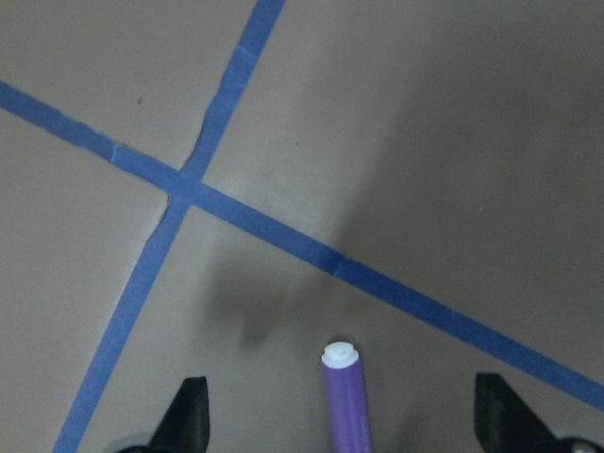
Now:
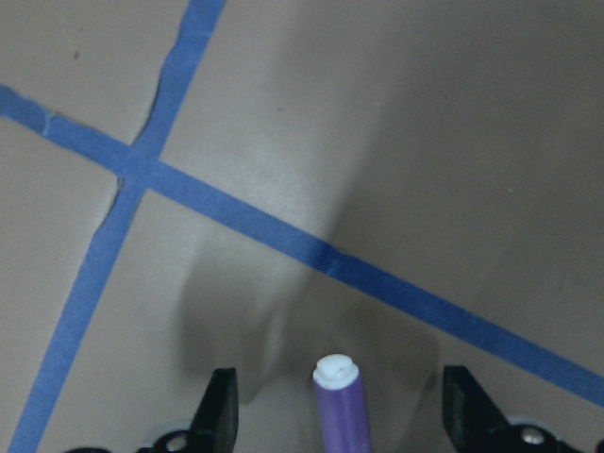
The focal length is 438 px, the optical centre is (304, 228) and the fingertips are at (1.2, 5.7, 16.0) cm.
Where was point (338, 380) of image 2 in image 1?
[342, 361]
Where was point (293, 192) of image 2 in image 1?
[307, 209]
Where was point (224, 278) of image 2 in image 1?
[250, 277]
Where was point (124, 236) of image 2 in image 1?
[171, 242]
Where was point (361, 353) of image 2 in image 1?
[361, 340]
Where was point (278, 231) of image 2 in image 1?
[295, 240]
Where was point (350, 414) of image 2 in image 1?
[351, 389]
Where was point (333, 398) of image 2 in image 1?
[337, 376]
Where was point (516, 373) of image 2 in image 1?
[490, 361]
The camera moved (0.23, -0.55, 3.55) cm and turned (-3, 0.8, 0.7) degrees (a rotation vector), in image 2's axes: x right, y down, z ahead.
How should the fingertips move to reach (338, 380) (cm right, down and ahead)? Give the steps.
In image 1: (342, 361)
Lens distortion: small
Without the rotation = (342, 361) rotated by (3, -0.8, -0.7) degrees = (337, 336)
Disparity in y = 336 - 380 = -44 px
Pixels from centre = 336 - 228 = 108 px
Depth = (focal length * move down - pixels from centre * move ahead) / disparity = (438 * (-0.55) - 108 * 3.55) / (-44) = (-240.9 - 383.4) / (-44) = -624.3 / (-44) = 14.2 cm
Right of the camera = (x - centre x) * depth / focal length = (338 - 304) * 14.2 / 438 = 1.1 cm
Down from the camera = (y - centre y) * depth / focal length = (380 - 228) * 14.2 / 438 = 4.9 cm
Offset = (right, down, depth) - fingertips = (1.1, 4.9, 14.2) - (1.2, 5.7, 16.0) = (-0.1, -0.8, -1.8) cm
Is that point where the fingertips would close? maybe
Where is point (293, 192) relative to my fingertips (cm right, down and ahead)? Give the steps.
In image 1: (307, 209)
Lens distortion: small
Without the rotation = (307, 209) rotated by (3, -0.8, -0.7) degrees = (301, 186)
Disparity in x = 301 - 293 = 8 px, too small to triangulate
Estimated depth: about 14.2 cm
Right of the camera = (x - centre x) * depth / focal length = (293 - 304) * 14.2 / 438 = -0.4 cm
Down from the camera = (y - centre y) * depth / focal length = (192 - 228) * 14.2 / 438 = -1.2 cm
Offset = (right, down, depth) - fingertips = (-0.4, -1.2, 14.2) - (1.2, 5.7, 16.0) = (-1.6, -6.9, -1.8) cm
Is that point where the fingertips would close? no
